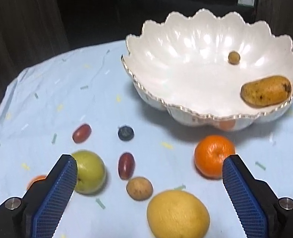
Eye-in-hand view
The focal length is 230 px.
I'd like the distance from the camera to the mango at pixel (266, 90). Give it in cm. about 27.8 cm
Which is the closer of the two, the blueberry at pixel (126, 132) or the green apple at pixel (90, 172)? the green apple
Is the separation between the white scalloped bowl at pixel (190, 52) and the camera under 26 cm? no
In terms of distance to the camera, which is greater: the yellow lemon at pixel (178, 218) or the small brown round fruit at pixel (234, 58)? the small brown round fruit
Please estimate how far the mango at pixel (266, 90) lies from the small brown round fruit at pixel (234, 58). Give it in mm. about 121 mm
